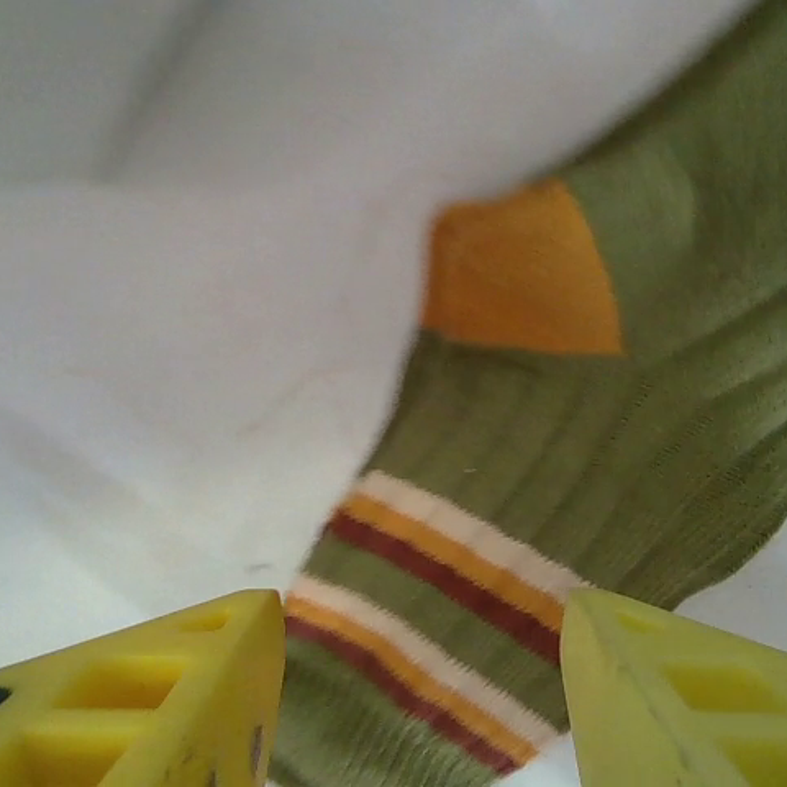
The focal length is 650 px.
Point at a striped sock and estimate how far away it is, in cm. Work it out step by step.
Pixel: (648, 443)
Opposite edges: (444, 210), (757, 549)
Apparent span = sqrt((757 - 444)^2 + (549 - 210)^2) = 461 px
Physical span: about 10.8 cm
Depth = focal length * physical span / apparent span = 650 * 10.8 / 461 = 15.2 cm
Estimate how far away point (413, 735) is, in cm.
19.7
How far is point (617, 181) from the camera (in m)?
0.131
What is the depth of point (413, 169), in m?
0.159
